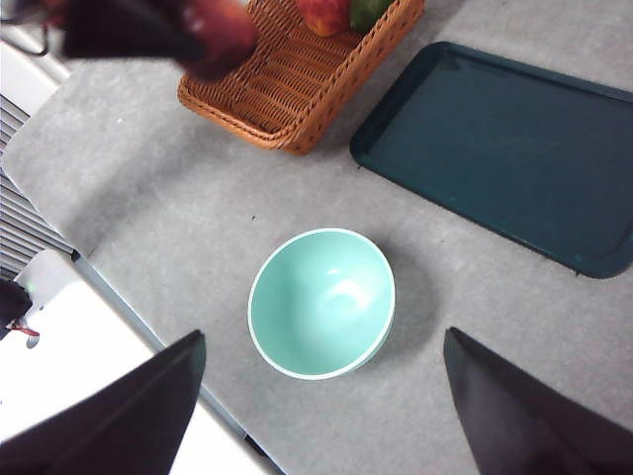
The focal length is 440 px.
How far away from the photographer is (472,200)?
38.7 centimetres

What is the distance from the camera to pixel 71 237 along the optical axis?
552 millimetres

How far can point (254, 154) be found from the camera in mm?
507

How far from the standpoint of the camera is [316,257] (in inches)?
14.93

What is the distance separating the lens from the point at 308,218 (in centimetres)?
44.5

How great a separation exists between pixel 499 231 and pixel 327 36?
31.4 centimetres

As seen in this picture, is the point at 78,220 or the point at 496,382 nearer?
the point at 496,382

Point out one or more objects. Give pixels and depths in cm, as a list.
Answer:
- plum [219, 30]: 30.0 cm
- dark tray [505, 149]: 39.7 cm
- basket [288, 88]: 51.9 cm

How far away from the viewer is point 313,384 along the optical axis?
14.65 inches

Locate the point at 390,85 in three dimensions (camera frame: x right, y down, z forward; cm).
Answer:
(7.1, -16.2, 48.1)

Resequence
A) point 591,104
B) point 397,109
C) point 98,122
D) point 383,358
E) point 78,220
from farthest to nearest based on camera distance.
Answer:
point 98,122 → point 78,220 → point 397,109 → point 591,104 → point 383,358

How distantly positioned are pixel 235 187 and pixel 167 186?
97 mm

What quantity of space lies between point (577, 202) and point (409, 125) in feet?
0.55

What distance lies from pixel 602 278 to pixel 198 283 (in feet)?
1.17

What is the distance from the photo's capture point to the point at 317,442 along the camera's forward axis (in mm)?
349

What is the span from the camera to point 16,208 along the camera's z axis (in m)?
1.32

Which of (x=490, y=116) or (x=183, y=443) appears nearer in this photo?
(x=183, y=443)

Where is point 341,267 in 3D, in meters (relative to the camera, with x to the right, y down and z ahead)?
(0.015, 0.027, 0.385)
